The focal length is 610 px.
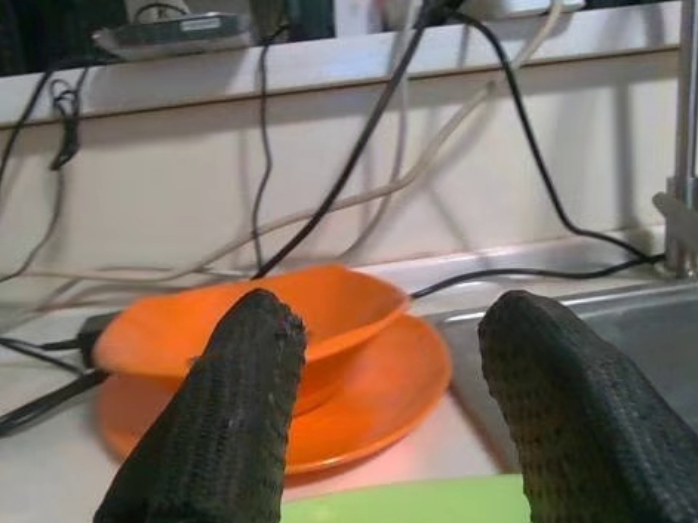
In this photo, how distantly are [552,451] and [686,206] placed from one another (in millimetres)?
488

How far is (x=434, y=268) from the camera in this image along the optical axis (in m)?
0.571

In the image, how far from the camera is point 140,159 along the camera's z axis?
531 millimetres

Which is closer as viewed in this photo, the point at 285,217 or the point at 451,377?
the point at 451,377

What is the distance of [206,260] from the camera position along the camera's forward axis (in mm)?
528

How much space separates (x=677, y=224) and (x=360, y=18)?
334 millimetres

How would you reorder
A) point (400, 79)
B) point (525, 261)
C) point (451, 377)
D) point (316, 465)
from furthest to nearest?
point (525, 261), point (400, 79), point (451, 377), point (316, 465)

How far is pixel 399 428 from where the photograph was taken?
12.24 inches

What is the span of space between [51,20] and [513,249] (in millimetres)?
475

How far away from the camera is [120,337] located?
0.368 metres

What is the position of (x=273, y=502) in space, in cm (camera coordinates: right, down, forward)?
(-1.0, 3.1, 7.4)

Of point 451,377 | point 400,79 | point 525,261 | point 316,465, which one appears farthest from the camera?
point 525,261

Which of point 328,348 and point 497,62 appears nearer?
point 328,348

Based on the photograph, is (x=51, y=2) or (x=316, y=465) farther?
(x=51, y=2)

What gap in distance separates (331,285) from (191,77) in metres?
0.215

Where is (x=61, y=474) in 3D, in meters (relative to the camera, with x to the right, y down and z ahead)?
(-0.160, 0.119, 0.324)

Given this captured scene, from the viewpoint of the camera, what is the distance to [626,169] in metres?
0.577

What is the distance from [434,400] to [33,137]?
0.414m

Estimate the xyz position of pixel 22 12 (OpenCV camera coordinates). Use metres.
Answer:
(-0.294, -0.224, 0.541)

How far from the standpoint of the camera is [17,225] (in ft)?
1.730

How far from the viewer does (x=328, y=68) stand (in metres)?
0.503

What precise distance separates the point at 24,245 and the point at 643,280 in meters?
0.563

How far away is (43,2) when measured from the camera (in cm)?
53.5
